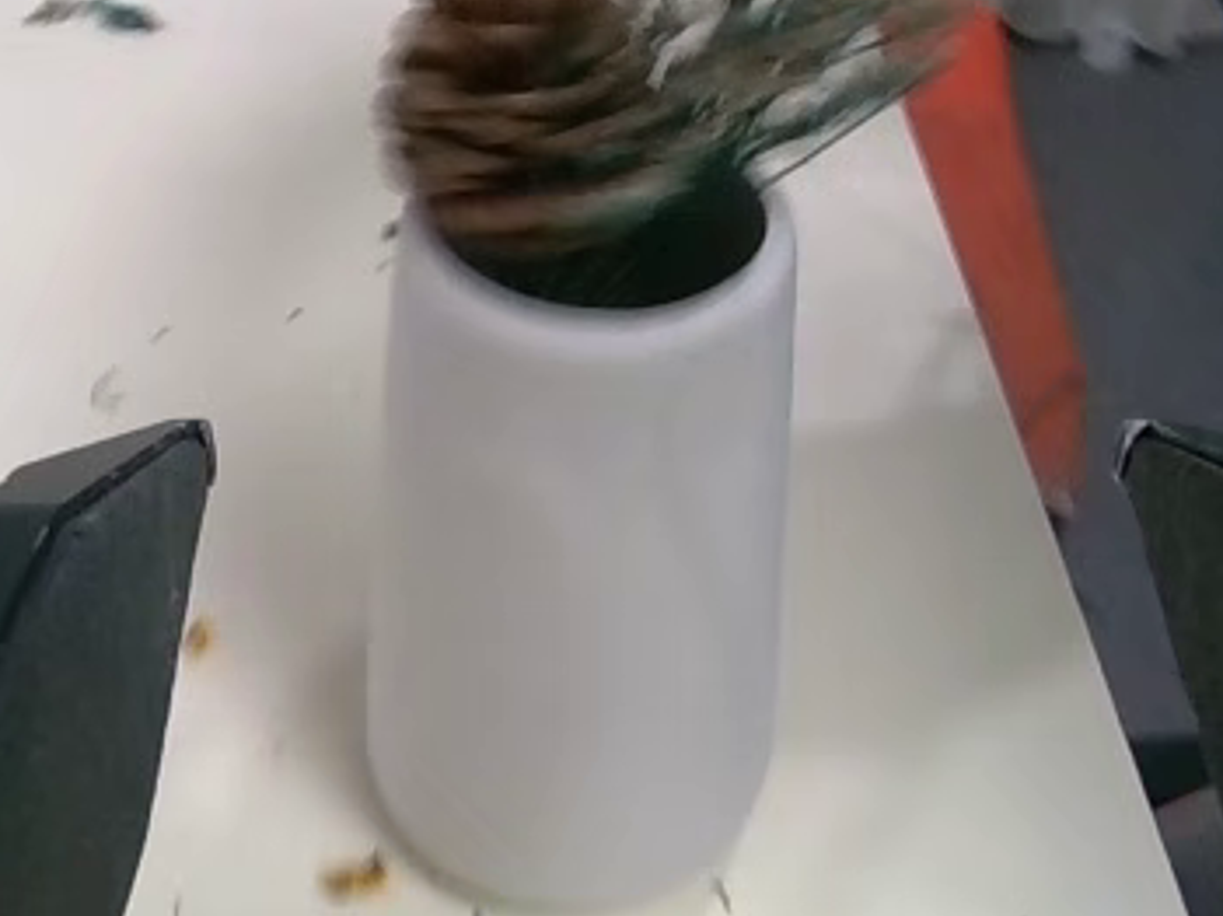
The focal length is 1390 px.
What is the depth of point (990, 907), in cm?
25.3
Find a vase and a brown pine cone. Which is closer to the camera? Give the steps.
Vase: at (578, 582), depth ≈ 19.6 cm
Brown pine cone: at (532, 127), depth ≈ 16.6 cm
Comparison: 16.6 < 19.6
Closer to the camera: brown pine cone
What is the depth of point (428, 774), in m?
0.229
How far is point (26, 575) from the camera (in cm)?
7.2
